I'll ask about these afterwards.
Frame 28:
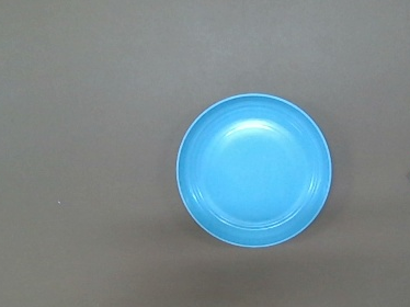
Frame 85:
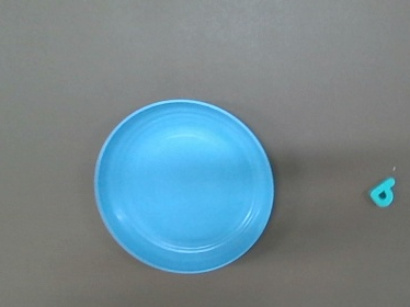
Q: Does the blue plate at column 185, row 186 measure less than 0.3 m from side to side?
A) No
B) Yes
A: B
